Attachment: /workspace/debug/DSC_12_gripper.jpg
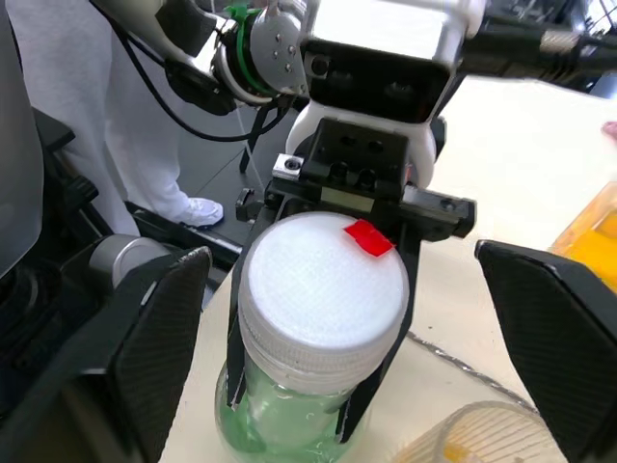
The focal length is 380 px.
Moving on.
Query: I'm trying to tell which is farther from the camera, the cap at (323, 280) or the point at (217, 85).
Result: The point at (217, 85) is further.
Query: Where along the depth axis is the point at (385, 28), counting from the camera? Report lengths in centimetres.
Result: The depth is 9.5 cm.
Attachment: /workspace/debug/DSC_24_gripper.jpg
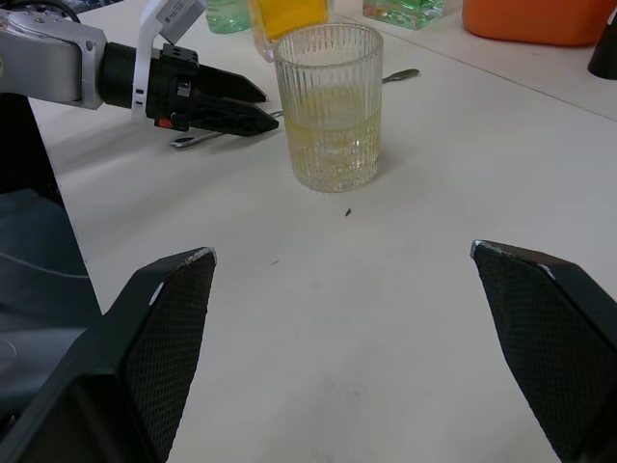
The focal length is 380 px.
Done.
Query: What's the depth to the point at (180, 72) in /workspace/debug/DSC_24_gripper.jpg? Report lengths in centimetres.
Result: It's 29.4 cm away.
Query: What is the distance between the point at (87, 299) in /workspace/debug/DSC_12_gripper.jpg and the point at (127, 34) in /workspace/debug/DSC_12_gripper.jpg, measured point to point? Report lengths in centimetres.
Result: It comes to 27.9 cm.
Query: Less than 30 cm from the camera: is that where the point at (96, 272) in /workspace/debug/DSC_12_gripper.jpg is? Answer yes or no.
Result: No
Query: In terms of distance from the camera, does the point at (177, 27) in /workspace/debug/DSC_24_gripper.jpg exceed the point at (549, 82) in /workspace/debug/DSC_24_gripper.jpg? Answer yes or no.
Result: No
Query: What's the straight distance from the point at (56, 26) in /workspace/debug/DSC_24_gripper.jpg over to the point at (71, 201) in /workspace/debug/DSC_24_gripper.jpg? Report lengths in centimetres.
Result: ~13.0 cm
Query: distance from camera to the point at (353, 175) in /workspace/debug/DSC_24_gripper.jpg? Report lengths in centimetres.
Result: It's 27.5 cm away.
